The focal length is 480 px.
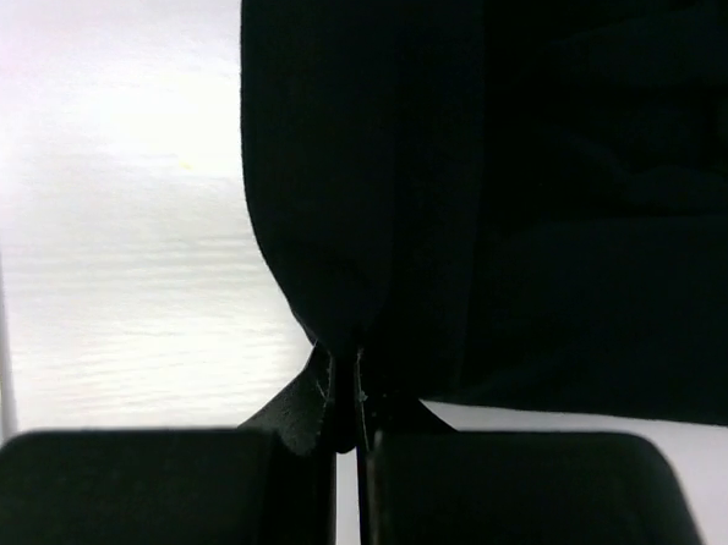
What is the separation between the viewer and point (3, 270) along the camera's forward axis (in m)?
0.19

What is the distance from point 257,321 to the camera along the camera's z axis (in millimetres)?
198

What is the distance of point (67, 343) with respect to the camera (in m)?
0.20

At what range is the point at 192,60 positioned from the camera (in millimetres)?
193

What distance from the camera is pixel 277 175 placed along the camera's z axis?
0.16 meters

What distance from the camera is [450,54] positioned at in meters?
0.17

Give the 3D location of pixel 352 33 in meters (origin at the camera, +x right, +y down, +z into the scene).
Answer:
(-0.004, -0.077, 0.154)

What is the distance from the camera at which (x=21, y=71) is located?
191 mm

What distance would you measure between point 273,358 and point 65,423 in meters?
0.09

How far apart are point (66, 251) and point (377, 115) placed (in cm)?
13.9

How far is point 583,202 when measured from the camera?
19.5cm

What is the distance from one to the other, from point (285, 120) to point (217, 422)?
12.7cm

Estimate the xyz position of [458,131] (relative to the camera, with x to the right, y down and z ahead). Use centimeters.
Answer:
(3.5, -5.3, 18.1)

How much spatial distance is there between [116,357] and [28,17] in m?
0.14

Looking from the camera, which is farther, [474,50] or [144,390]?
[144,390]

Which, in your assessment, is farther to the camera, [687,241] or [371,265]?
[687,241]

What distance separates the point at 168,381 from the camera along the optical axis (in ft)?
0.65

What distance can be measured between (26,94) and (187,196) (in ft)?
0.26

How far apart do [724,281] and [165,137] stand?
23.7 cm

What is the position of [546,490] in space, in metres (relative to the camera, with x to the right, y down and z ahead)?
(0.012, 0.015, 0.032)
